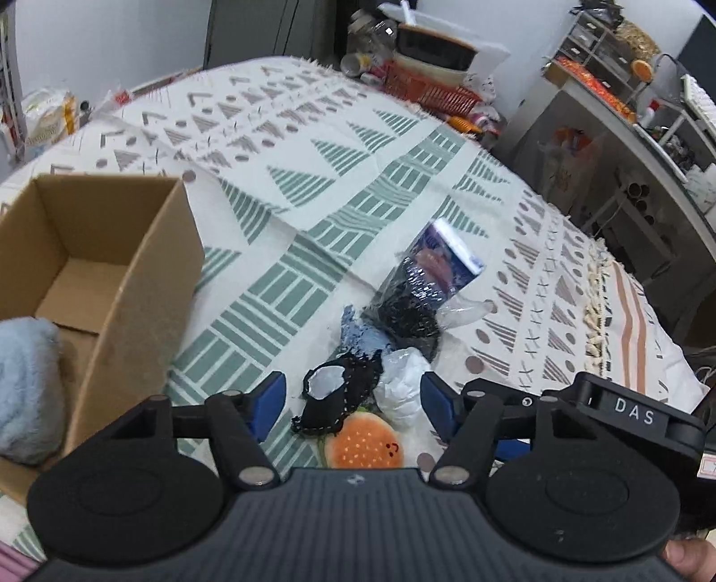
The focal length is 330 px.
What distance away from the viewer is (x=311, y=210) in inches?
12.21

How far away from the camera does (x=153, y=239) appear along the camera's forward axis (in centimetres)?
14.7

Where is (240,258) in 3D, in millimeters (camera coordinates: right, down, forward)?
(-95, -33, 265)

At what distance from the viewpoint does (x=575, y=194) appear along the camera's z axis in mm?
690

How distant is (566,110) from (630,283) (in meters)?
0.537

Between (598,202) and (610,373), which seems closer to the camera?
(610,373)

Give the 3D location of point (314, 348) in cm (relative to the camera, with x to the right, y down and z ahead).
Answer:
(-2.9, 3.5, 23.6)

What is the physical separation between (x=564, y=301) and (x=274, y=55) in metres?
1.305

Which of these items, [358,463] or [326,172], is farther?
[326,172]

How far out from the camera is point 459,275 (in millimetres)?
230

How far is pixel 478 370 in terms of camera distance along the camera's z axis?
10.14 inches

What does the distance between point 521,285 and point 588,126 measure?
2.157 ft

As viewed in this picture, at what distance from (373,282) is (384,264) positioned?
0.91 inches

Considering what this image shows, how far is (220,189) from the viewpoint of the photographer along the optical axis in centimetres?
28.1

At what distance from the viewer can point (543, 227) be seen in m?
0.428

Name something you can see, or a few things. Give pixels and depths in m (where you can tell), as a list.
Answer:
- plastic-wrapped packet [441,264]: 0.234 m
- towel [25,385]
- patterned cloth [403,148]: 0.427 m
- box [134,269]: 0.132 m
- burger toy [363,446]: 0.179 m

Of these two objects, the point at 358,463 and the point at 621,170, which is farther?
the point at 621,170

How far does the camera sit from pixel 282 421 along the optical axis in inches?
7.96
